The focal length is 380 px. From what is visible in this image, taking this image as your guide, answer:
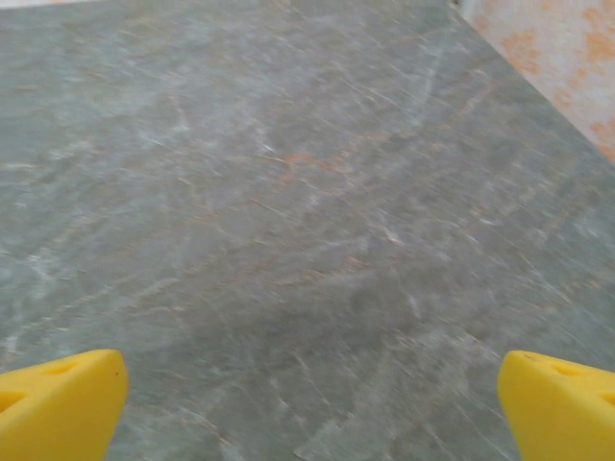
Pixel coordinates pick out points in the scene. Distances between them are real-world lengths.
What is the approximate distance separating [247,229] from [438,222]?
10.9 centimetres

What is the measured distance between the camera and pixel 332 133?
0.257m

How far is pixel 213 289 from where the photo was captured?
18.8 centimetres

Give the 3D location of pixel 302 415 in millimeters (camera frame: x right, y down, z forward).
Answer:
(-4, 79, 157)

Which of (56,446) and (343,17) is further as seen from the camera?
(343,17)

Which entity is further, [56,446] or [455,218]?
[455,218]

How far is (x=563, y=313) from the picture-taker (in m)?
0.185

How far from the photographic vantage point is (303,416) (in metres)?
0.156

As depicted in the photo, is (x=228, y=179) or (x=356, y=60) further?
(x=356, y=60)

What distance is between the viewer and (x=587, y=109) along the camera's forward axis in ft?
1.017

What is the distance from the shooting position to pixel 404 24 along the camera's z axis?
0.346m

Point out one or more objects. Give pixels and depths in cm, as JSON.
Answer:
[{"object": "wall", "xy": [567, 58], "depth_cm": 32.2}]

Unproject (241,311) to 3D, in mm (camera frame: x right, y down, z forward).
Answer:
(-34, 41, 182)

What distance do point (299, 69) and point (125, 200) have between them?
0.555ft

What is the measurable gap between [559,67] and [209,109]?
0.306 meters

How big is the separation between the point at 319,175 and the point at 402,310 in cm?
9.7

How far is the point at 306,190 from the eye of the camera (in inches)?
8.94

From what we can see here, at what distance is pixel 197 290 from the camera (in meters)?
0.188
